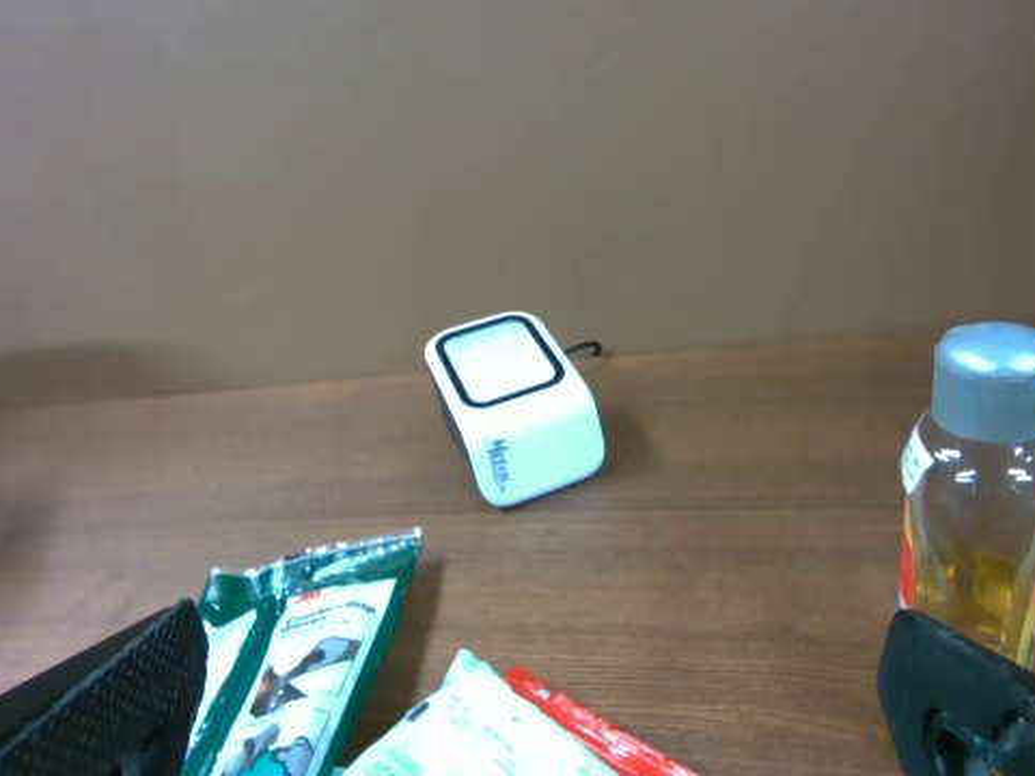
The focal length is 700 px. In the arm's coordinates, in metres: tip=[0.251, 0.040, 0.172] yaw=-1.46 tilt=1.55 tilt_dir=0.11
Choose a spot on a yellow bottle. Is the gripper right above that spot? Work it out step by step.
Yellow bottle: pixel (984, 464)
Spot straight below the gripper: below the image
Offset right in the image ≈ 0.120 m
Offset up in the image ≈ 0.102 m
Image right, in the arm's axes = (cos(yaw), sin(yaw)) = (cos(-1.46), sin(-1.46)) = (0.111, -0.994)
Image up, in the arm's axes = (-sin(yaw), cos(yaw)) = (0.994, 0.111)
Move = offset right · image right + offset up · image up = 0.120 · (0.111, -0.994) + 0.102 · (0.994, 0.111) = (0.115, -0.108) m
Target = tip + move = (0.251, 0.040) + (0.115, -0.108) = (0.366, -0.068) m
Length of the move = √(0.115² + (-0.108)²) = 0.158 m
Lined up (within 0.02 m)? 0.158 ≥ 0.02, so no
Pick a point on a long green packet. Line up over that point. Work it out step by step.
Long green packet: pixel (298, 615)
Spot straight below the gripper: below the image
Offset right in the image ≈ -0.157 m
Offset up in the image ≈ 0.201 m
Image right, in the arm's axes = (cos(yaw), sin(yaw)) = (cos(-1.46), sin(-1.46)) = (0.111, -0.994)
Image up, in the arm's axes = (-sin(yaw), cos(yaw)) = (0.994, 0.111)
Move = offset right · image right + offset up · image up = -0.157 · (0.111, -0.994) + 0.201 · (0.994, 0.111) = (0.182, 0.178) m
Target = tip + move = (0.251, 0.040) + (0.182, 0.178) = (0.433, 0.218) m
Length of the move = √(0.182² + 0.178²) = 0.255 m
Lined up before the move (within 0.02 m)? 0.255 ≥ 0.02, so no
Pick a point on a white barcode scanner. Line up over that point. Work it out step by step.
White barcode scanner: pixel (509, 380)
Spot straight below the gripper: below the image
Offset right in the image ≈ -0.044 m
Offset up in the image ≈ 0.347 m
Image right, in the arm's axes = (cos(yaw), sin(yaw)) = (cos(-1.46), sin(-1.46)) = (0.111, -0.994)
Image up, in the arm's axes = (-sin(yaw), cos(yaw)) = (0.994, 0.111)
Move = offset right · image right + offset up · image up = -0.044 · (0.111, -0.994) + 0.347 · (0.994, 0.111) = (0.340, 0.082) m
Target = tip + move = (0.251, 0.040) + (0.340, 0.082) = (0.591, 0.122) m
Length of the move = √(0.340² + 0.082²) = 0.350 m
Lined up before the move (within 0.02 m)? 0.350 ≥ 0.02, so no
